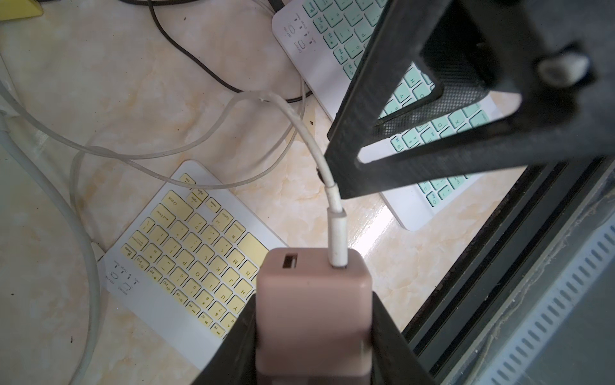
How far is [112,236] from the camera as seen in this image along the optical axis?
0.218 meters

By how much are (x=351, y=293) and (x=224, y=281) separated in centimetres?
19.4

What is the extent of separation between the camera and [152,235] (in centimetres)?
21.5

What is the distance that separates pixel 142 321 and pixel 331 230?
262mm

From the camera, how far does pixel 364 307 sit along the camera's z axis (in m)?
0.069

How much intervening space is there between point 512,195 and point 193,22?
1.243ft

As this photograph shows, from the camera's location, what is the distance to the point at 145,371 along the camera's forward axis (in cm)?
22.5

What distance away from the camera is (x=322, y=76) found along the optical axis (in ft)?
0.699

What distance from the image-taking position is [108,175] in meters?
0.214

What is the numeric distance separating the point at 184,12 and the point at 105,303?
284mm

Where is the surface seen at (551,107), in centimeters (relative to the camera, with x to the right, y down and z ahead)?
(6.0, -1.8, 5.4)

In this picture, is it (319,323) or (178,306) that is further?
(178,306)

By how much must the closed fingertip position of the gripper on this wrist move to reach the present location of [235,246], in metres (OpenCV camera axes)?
(-0.077, 0.009, 0.127)

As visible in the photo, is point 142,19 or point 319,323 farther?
point 142,19

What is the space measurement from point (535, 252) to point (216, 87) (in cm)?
38.2

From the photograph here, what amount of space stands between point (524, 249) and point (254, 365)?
0.306 metres

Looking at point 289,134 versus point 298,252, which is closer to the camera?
point 298,252

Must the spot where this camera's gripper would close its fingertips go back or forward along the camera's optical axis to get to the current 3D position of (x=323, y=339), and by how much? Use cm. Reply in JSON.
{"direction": "back", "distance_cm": 2.6}

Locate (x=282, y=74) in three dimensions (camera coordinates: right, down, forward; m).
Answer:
(-0.028, -0.104, 0.218)

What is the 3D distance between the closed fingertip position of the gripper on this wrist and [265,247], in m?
0.138

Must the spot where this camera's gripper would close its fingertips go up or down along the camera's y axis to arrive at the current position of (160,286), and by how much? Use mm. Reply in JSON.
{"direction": "down", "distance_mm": 47}

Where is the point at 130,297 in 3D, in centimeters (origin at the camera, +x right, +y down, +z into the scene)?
(-18.2, 10.8, 21.8)

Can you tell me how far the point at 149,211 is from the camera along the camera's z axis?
216 millimetres

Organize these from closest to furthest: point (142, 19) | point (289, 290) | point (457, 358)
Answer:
point (289, 290), point (142, 19), point (457, 358)

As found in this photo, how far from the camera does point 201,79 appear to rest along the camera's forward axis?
8.44 inches

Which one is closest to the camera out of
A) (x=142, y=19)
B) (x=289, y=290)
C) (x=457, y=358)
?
(x=289, y=290)

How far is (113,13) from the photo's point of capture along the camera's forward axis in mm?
207
